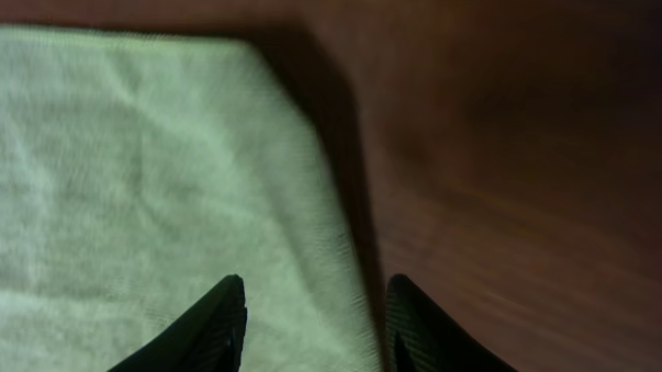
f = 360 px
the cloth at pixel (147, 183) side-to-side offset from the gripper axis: 8.3cm left
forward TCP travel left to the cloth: 8.9cm
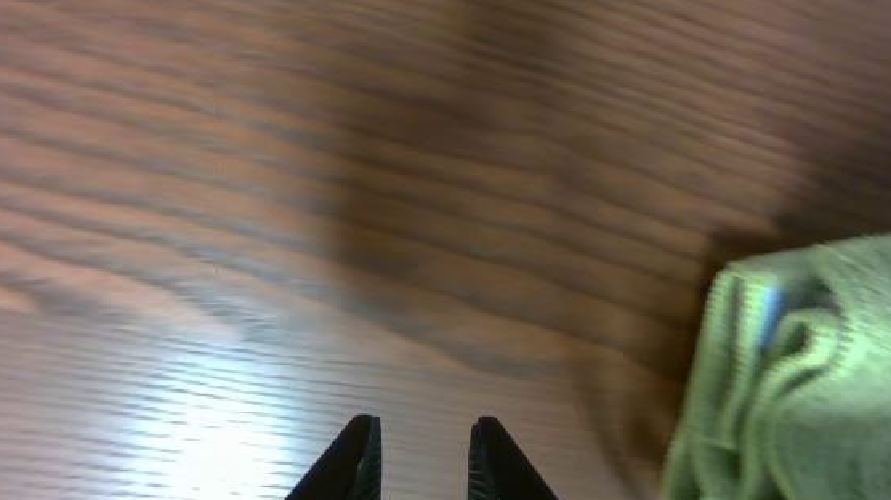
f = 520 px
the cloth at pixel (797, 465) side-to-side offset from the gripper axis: 12.3cm right
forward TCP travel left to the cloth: 5.0cm
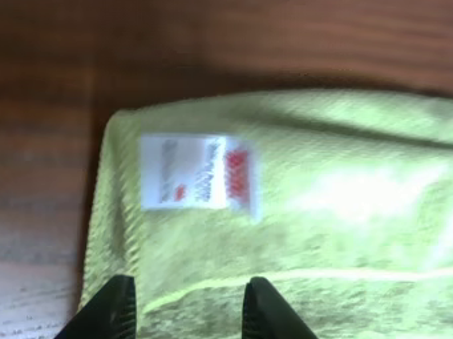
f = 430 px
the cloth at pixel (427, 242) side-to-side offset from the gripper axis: 11.1cm right
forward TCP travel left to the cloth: 8.6cm
